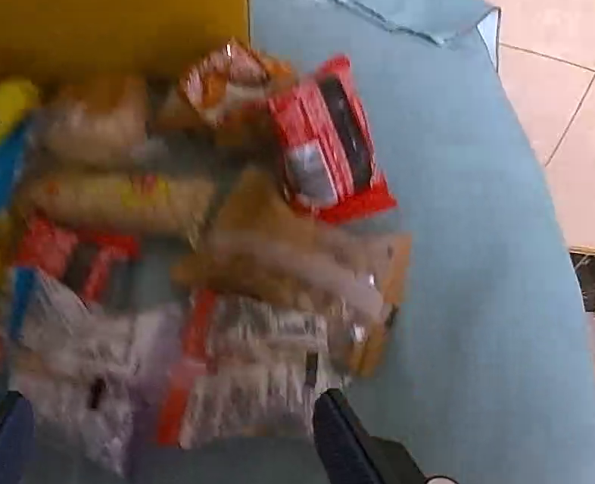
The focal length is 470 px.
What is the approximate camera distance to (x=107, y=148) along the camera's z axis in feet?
0.68

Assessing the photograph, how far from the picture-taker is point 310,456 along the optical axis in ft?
0.56

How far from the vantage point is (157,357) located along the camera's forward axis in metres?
0.16

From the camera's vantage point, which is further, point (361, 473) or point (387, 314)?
point (387, 314)

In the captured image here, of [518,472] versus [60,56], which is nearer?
[518,472]

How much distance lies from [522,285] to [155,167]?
20.6 cm

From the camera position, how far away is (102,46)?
0.24 meters

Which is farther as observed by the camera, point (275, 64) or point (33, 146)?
point (275, 64)

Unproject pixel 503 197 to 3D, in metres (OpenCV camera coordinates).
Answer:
(0.121, -0.027, 0.253)

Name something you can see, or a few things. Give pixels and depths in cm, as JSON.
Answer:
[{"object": "yellow box", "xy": [46, 2], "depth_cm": 20.4}, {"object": "red packet", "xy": [330, 154], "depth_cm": 21.6}]

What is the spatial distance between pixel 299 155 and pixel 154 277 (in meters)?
0.09

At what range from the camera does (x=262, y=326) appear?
6.83 inches

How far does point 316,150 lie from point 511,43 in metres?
0.43

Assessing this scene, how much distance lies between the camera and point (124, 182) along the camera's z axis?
20.6 cm

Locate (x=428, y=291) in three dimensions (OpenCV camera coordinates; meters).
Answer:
(0.063, 0.022, 0.215)

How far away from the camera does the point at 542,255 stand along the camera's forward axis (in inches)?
9.20

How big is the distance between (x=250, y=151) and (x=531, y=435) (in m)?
0.20

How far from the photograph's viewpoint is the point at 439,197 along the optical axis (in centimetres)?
24.7
